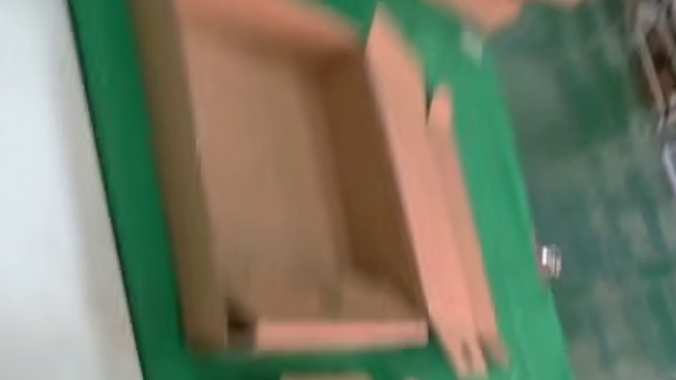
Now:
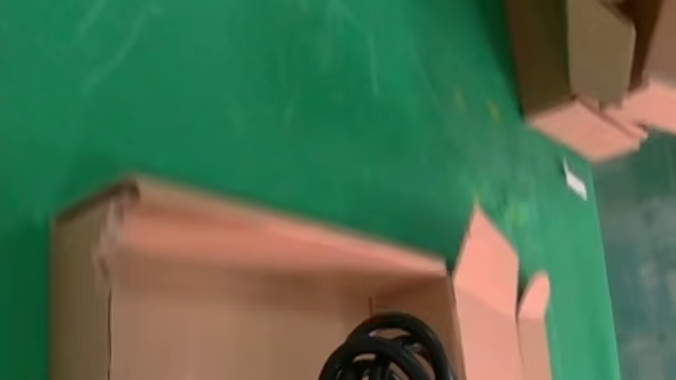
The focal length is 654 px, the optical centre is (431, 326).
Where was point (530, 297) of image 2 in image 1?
[438, 108]
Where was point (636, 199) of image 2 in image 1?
[576, 138]
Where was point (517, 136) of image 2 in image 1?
[418, 0]
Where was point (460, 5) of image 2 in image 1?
out of view
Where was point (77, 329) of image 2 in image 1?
[155, 18]
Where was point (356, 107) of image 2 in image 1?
out of view
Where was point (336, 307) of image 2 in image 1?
[294, 72]
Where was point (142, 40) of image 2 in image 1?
out of view
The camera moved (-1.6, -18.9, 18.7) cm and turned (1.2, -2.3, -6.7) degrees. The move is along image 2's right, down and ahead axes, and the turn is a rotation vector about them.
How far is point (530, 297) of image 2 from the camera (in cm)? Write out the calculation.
Same point in image 1: (438, 108)
Lens distortion: small
Corrected for the turn = (438, 108) rotated by (-1.2, 2.3, 6.7) degrees = (489, 126)
Shift in y = 126 - 297 = -171 px
Pixels from centre = 126 - 326 = -200 px
Depth = (focal length * move down - pixels from centre * move ahead) / shift = (654 * (-18.9) - (-200) * 18.7) / (-171) = (-12360.6 - (-3740)) / (-171) = -8620.6 / (-171) = 50.4 cm
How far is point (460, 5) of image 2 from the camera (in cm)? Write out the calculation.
Same point in image 1: out of view, so can't triangulate
Depth by eye: about 50.2 cm
